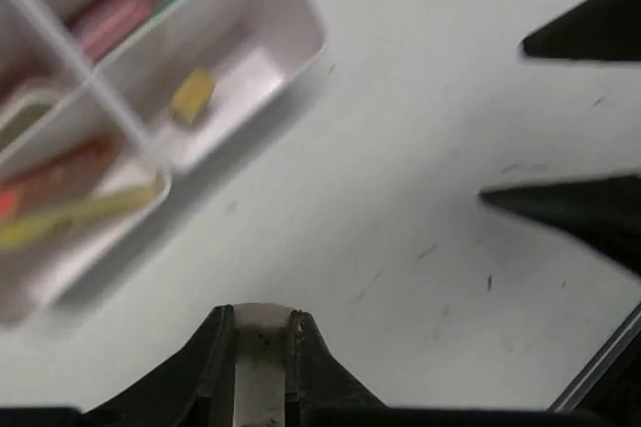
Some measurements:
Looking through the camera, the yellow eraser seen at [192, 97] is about 0.251m away.
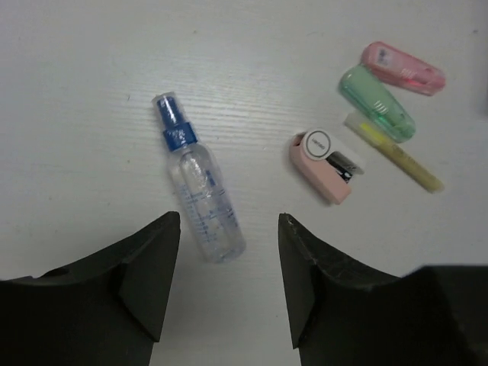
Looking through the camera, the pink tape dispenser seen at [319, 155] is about 0.237m away.
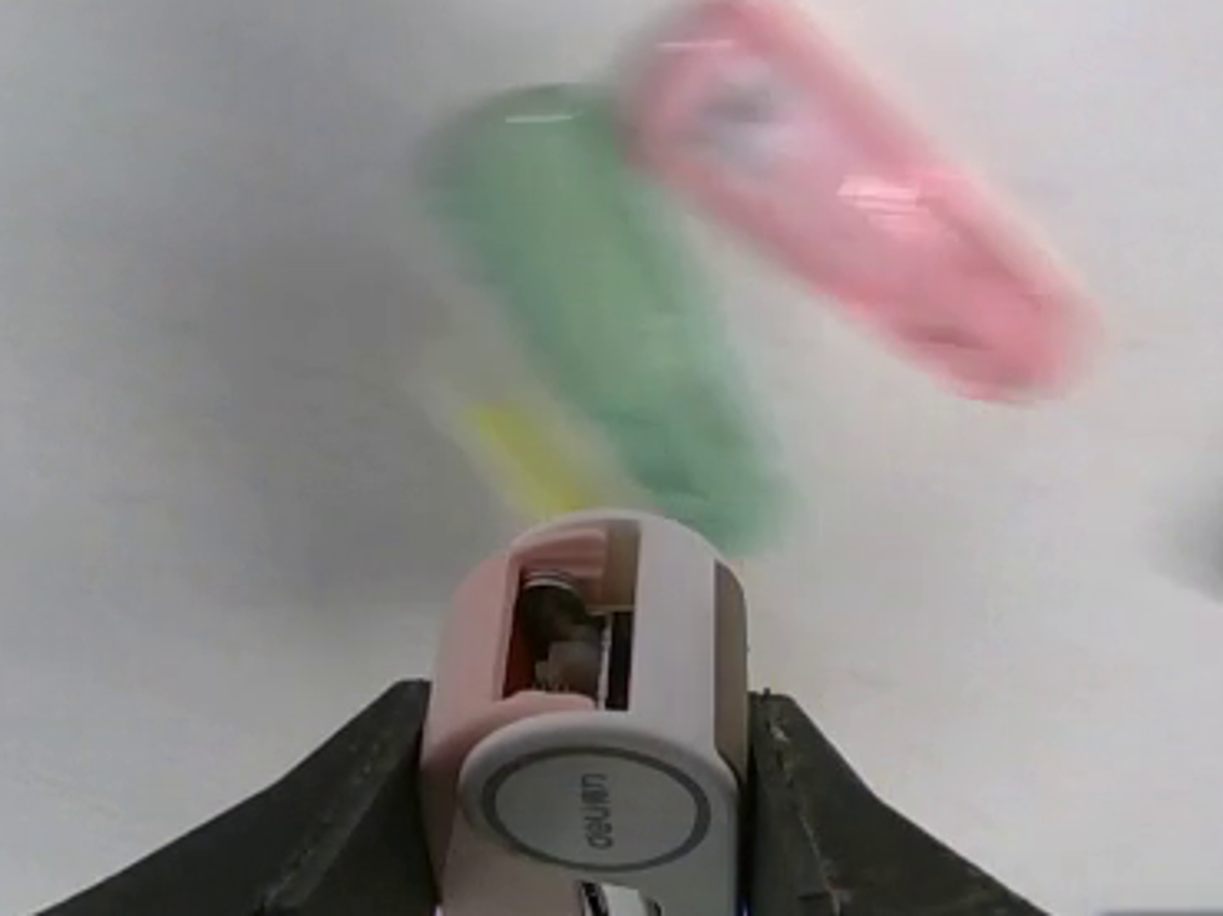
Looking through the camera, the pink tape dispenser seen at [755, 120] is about 0.193m away.
